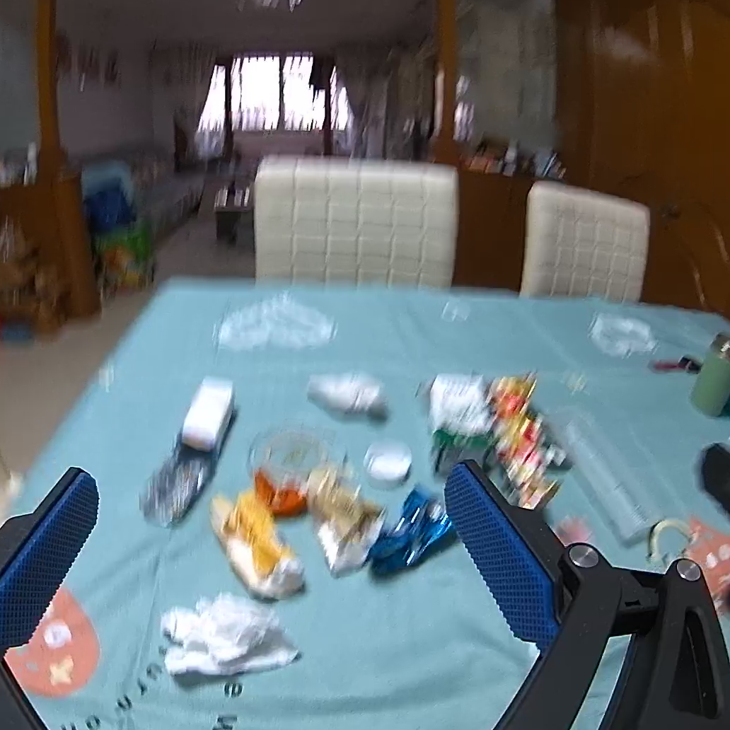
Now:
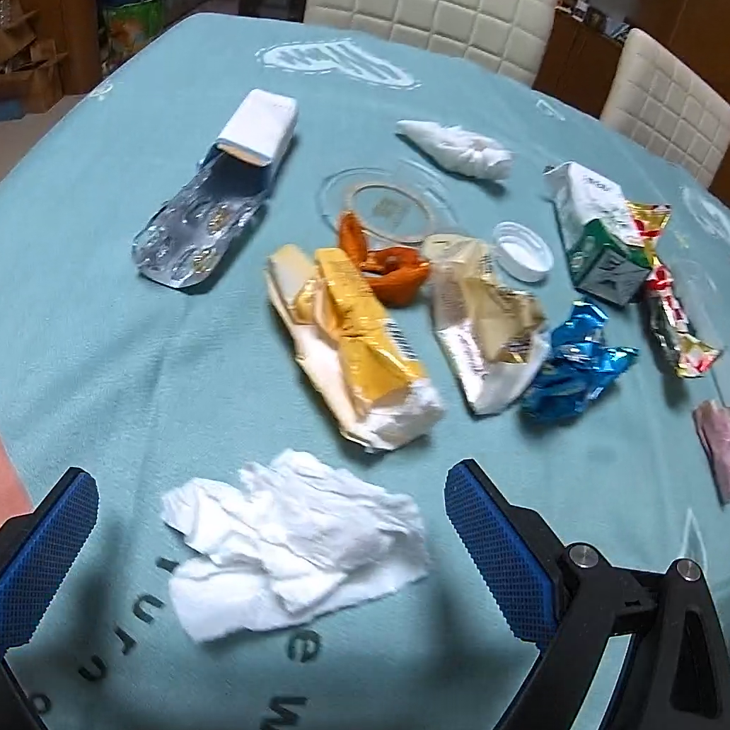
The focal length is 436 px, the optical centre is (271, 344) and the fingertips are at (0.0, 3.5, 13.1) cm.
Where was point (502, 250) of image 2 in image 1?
[368, 468]
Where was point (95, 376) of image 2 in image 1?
[124, 567]
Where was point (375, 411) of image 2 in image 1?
[267, 577]
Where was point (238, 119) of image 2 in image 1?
[193, 411]
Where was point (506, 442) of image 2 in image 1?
[360, 586]
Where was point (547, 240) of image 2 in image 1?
[413, 446]
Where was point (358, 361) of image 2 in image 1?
[256, 552]
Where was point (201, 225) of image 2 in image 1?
[176, 484]
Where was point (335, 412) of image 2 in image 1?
[247, 579]
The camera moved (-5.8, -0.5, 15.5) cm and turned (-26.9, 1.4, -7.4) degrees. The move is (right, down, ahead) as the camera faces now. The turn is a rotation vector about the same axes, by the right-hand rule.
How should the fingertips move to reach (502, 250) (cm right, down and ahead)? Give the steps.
Same point in image 1: (368, 468)
Lens distortion: too large to triangulate
Depth: about 21.5 cm
Right of the camera: about 12.9 cm
Down from the camera: about -5.2 cm
From the fingertips = (right, down, depth) - fingertips = (12.9, -5.2, 21.5) - (0.0, 3.5, 13.1) = (12.9, -8.7, 8.4) cm
Between the fingers? no
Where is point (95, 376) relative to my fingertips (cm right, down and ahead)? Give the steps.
Same point in image 1: (124, 567)
Lens distortion: too large to triangulate
Depth: about 15.7 cm
Right of the camera: about -6.7 cm
Down from the camera: about 1.2 cm
From the fingertips = (right, down, depth) - fingertips = (-6.7, 1.2, 15.7) - (0.0, 3.5, 13.1) = (-6.7, -2.3, 2.6) cm
Between the fingers? no
